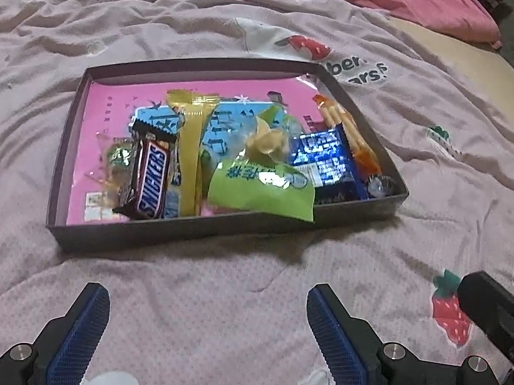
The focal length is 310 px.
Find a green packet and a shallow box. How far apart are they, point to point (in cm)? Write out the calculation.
Green packet: at (241, 184), depth ≈ 22.7 cm
Shallow box: at (103, 236), depth ≈ 21.4 cm
Offset in the image plane ≈ 10.6 cm
Depth offset = 22.7 - 21.4 = 1.3 cm
Distance = √(offset in the image plane² + depth offset²) = √(10.6² + 1.3²) = 10.7 cm
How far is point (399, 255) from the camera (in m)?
0.235
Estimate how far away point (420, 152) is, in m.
0.313
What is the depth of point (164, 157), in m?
0.235
